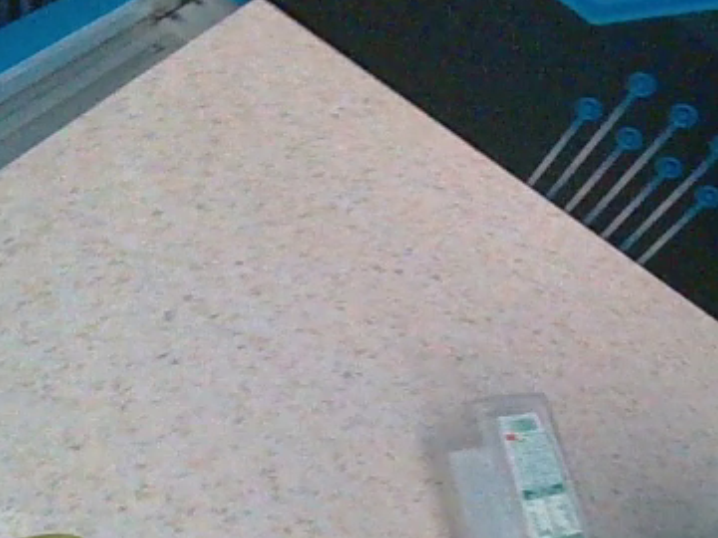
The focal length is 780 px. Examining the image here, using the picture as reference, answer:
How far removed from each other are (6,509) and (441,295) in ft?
0.90

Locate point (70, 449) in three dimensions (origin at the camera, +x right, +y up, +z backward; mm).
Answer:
(-133, -84, -378)

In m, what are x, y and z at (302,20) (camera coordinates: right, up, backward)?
(-0.043, 0.193, -0.624)

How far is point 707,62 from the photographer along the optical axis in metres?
0.49

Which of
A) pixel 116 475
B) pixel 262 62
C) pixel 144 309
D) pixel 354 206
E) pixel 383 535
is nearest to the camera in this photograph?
pixel 116 475

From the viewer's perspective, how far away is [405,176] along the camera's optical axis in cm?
56.7

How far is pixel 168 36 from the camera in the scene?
0.59 meters

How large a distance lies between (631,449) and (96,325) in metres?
0.34

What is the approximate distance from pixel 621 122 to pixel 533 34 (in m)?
0.09

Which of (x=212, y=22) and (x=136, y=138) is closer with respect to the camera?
(x=136, y=138)

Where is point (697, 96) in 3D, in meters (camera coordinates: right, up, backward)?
(0.231, 0.119, -0.508)

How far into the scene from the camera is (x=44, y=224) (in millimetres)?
443

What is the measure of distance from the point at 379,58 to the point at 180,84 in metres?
0.16

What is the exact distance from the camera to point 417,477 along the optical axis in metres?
0.43

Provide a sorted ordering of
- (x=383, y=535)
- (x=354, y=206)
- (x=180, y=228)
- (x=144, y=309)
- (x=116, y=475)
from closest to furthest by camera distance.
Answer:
(x=116, y=475)
(x=383, y=535)
(x=144, y=309)
(x=180, y=228)
(x=354, y=206)

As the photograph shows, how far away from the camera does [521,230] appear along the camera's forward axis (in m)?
0.58

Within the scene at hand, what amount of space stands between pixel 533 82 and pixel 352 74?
14.2 centimetres

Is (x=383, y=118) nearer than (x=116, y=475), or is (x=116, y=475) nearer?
(x=116, y=475)

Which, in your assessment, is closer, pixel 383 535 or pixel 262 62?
pixel 383 535

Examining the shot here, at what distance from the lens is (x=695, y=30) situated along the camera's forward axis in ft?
1.59

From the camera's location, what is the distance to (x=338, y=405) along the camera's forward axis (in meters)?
0.44

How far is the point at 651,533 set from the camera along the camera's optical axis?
462mm

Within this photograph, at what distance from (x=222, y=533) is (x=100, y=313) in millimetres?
131
